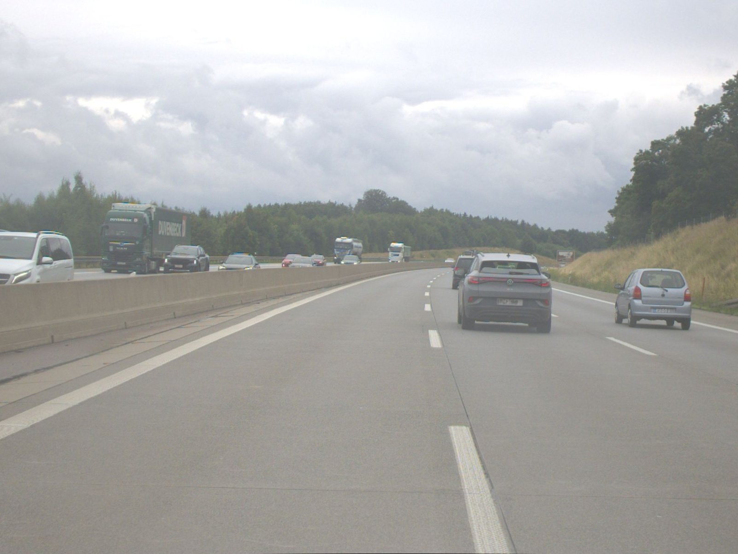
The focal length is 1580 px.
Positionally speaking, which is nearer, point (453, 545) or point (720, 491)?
point (453, 545)

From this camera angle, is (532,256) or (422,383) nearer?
(422,383)

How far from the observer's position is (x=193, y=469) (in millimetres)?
10950

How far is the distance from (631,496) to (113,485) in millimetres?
3305

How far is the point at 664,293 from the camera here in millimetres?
36327

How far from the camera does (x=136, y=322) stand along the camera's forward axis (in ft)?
97.4

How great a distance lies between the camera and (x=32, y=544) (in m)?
8.13

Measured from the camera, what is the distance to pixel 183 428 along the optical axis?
527 inches

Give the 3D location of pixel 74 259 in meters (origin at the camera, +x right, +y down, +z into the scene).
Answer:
(-7.19, -0.42, 38.61)

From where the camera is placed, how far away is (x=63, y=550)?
8003 mm

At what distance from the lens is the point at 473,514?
9.29 metres

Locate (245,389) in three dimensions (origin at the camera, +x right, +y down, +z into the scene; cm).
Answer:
(-134, 121, 1712)

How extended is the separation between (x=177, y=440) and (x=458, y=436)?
2.33 meters

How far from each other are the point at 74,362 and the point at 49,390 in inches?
170

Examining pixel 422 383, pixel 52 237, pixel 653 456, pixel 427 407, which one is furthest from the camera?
pixel 52 237

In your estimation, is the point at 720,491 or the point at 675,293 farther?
the point at 675,293

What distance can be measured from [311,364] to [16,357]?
4143 millimetres

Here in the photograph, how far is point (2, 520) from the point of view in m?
8.78

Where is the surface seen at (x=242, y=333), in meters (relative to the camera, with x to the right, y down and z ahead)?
(-2.20, 0.97, 27.59)

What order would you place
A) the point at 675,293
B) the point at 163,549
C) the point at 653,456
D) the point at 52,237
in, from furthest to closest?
the point at 52,237
the point at 675,293
the point at 653,456
the point at 163,549

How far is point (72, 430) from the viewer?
12978mm

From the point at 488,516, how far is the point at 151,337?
1782 centimetres

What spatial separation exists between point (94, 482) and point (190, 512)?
4.18 ft
